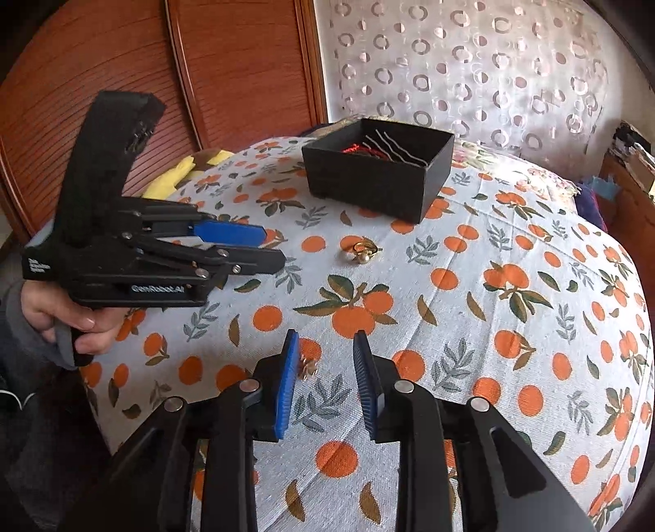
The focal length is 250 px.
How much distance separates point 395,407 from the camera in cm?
7.3

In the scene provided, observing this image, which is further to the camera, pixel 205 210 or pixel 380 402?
pixel 205 210

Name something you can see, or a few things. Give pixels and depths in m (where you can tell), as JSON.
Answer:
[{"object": "wooden panel", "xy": [123, 61]}, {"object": "yellow cushion", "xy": [172, 176], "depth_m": 0.491}]

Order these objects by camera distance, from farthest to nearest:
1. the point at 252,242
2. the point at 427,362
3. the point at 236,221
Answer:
1. the point at 236,221
2. the point at 252,242
3. the point at 427,362

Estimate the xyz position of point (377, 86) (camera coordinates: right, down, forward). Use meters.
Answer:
(0.426, -1.583, 1.642)

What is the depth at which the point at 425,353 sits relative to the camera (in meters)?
0.14

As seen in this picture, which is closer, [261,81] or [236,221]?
[236,221]

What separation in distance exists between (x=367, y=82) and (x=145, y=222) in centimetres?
224.6

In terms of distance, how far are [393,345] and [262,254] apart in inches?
3.99

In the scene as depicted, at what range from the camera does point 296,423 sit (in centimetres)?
12.0

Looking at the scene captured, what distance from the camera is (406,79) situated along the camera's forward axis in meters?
1.47

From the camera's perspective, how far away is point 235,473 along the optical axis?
0.04 metres

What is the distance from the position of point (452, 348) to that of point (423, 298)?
0.04m

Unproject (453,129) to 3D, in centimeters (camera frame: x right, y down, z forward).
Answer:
(101.1, -117.1, 157.0)

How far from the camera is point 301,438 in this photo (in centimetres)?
11.4

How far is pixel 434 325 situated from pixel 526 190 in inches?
10.15

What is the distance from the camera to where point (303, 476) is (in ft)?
0.33

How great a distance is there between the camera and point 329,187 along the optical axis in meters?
0.24
